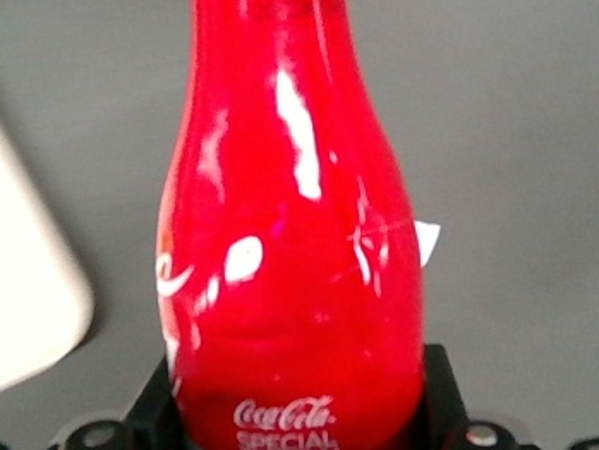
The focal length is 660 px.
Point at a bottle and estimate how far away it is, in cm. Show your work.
Pixel: (289, 258)
Edges: (165, 188), (402, 184)
Apparent span = sqrt((402 - 165)^2 + (188 - 184)^2) = 237 px
Physical span ≈ 4.3 cm
Distance = focal length * physical span / apparent span = 660 * 4.3 / 237 = 12.0 cm
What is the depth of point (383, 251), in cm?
11.6
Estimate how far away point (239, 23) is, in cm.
11.1
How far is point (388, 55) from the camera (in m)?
0.361
